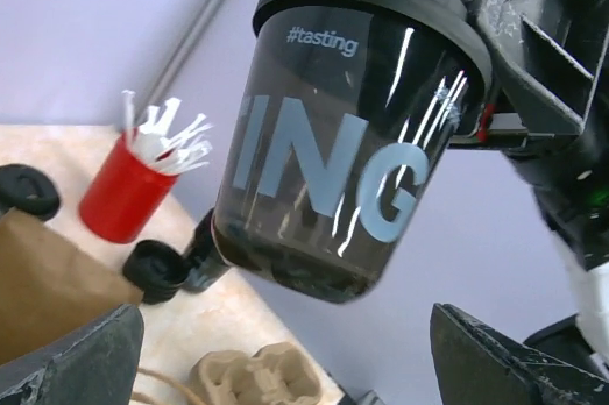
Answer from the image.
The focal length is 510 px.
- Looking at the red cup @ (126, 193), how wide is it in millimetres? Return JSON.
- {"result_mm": 99}
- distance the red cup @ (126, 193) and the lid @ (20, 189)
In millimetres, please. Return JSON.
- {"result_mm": 170}
